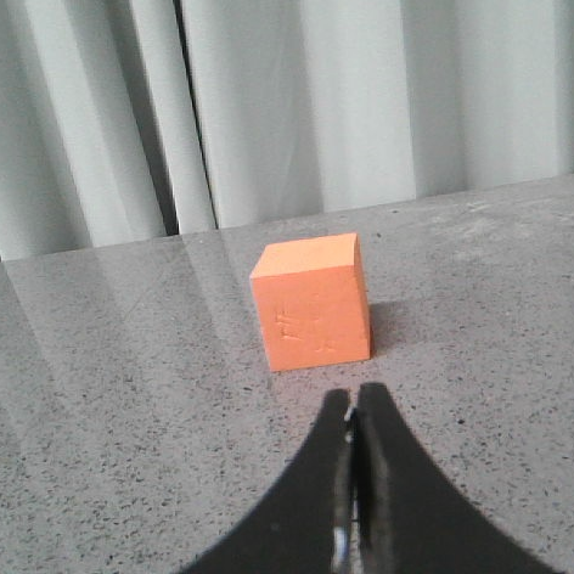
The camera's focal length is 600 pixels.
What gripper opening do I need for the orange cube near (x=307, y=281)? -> My estimate is 6.2 centimeters.
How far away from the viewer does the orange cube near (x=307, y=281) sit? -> Close to 33.3 centimeters.
